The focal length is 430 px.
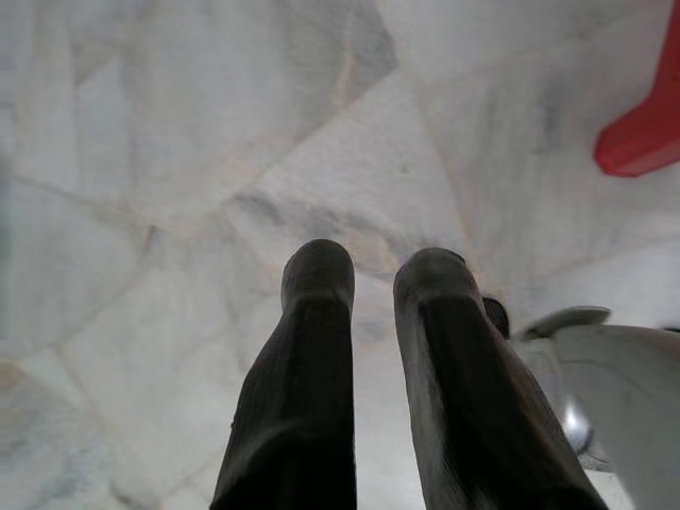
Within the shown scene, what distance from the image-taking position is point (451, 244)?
0.61 meters

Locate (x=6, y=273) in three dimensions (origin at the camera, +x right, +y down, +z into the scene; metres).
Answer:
(-0.656, 0.036, 0.828)

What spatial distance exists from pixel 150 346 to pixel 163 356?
29 mm

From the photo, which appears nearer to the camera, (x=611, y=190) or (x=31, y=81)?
(x=611, y=190)

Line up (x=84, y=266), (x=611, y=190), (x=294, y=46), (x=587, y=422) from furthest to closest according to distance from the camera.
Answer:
1. (x=84, y=266)
2. (x=294, y=46)
3. (x=611, y=190)
4. (x=587, y=422)

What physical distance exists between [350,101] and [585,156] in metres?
0.34

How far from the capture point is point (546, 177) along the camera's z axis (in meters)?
0.59

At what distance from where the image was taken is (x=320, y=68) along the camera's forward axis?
2.133 feet

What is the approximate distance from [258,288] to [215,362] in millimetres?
144

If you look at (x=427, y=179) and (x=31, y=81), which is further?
(x=31, y=81)

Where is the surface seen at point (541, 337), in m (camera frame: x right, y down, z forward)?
(0.141, 0.058, 0.299)

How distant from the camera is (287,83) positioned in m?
0.66

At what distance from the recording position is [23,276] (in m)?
0.82

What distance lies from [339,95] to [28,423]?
0.85 meters

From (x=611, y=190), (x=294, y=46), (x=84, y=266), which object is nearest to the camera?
(x=611, y=190)

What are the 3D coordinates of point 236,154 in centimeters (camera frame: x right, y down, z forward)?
(-16.8, -15.9, 67.4)

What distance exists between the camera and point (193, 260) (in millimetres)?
689

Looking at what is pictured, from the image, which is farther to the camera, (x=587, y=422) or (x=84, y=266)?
(x=84, y=266)

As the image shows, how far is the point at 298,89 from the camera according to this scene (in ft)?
2.15

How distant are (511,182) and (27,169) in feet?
2.88

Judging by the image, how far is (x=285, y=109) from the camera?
660mm

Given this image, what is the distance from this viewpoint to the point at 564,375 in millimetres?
260

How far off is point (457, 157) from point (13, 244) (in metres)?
0.84
